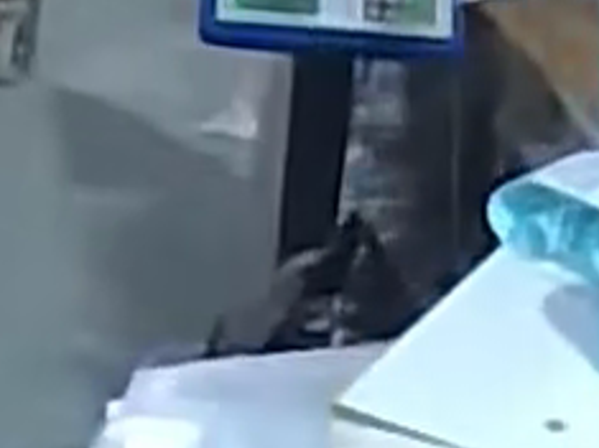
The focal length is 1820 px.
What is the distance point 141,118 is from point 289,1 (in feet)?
3.02

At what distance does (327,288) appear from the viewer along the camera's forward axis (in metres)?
1.70

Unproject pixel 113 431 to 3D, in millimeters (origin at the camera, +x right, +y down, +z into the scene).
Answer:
(-122, 137, 1220)

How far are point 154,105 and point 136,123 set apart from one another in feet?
0.11

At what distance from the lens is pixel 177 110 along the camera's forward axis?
8.153ft

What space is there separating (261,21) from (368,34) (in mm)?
95

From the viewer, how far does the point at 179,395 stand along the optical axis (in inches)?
49.19

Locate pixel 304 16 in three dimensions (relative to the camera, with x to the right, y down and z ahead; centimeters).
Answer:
(0.4, -17.7, 154.3)

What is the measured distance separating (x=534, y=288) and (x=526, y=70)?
97.3 centimetres

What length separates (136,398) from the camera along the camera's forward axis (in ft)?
4.10

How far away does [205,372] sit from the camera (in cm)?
127.4

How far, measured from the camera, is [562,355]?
739mm

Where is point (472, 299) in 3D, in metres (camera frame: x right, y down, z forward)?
(0.074, 0.032, 0.772)

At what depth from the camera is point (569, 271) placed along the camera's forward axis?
0.79 m

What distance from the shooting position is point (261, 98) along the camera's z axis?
2.21m

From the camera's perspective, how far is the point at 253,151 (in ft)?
7.51
